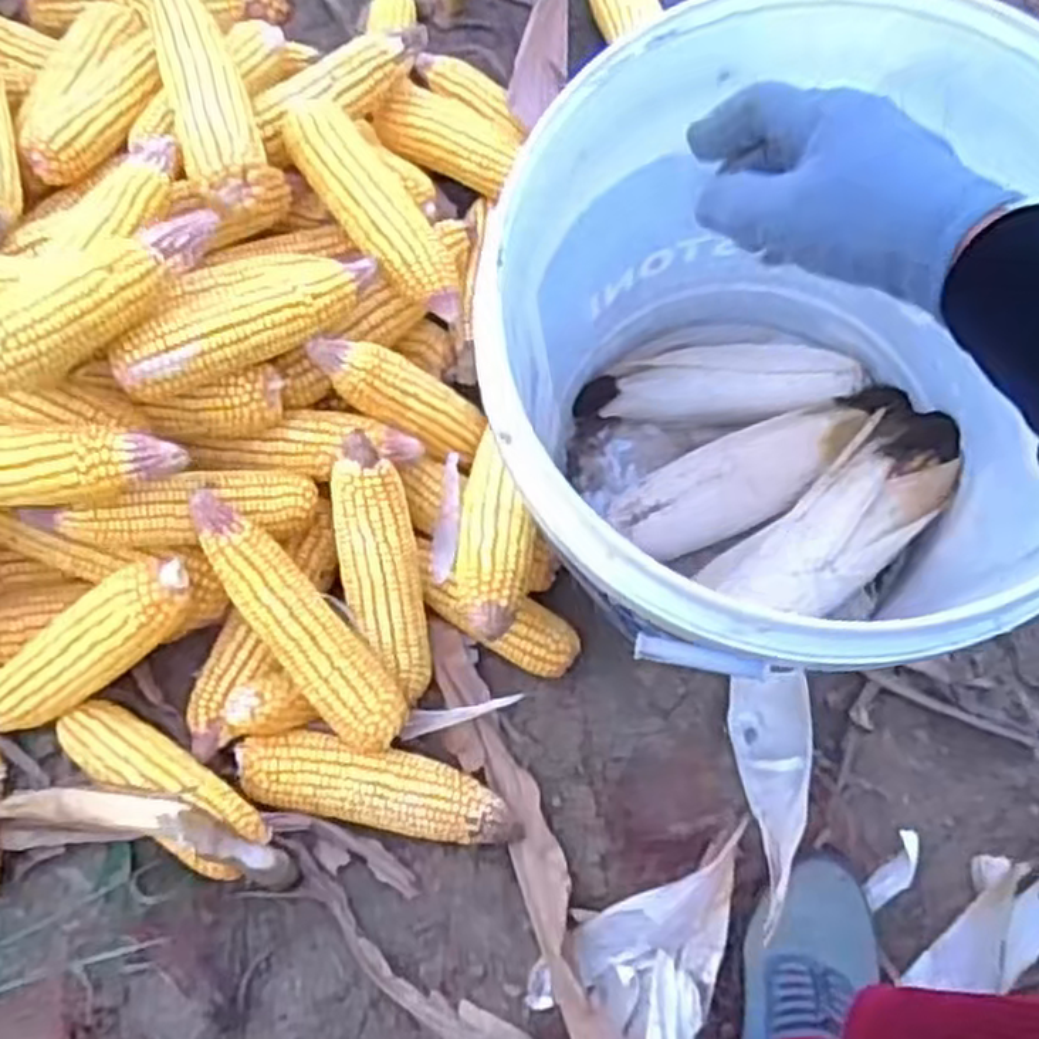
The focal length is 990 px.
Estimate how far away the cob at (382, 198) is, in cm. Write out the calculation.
Endpoints: (293, 101), (460, 320)
Real span ≈ 20.0 cm
Span in pixels = √((460 − 293)² + (320 − 101)²) = 275 px
Distance from the camera = focal length × real span ÷ span in pixels = 990 × 20.0 ÷ 275 = 72.0 cm
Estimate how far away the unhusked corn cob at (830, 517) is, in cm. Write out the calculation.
Endpoints: (742, 601), (952, 419)
Real span ≈ 18.5 cm
Span in pixels = √((952 − 742)² + (601 − 419)²) = 278 px
Distance from the camera = focal length × real span ÷ span in pixels = 990 × 18.5 ÷ 278 = 65.9 cm
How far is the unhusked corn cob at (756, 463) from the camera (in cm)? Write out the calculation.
Endpoints: (623, 536), (909, 401)
Real span ≈ 23.1 cm
Span in pixels = √((909 − 623)² + (536 − 401)²) = 316 px
Distance from the camera = focal length × real span ÷ span in pixels = 990 × 23.1 ÷ 316 = 72.4 cm
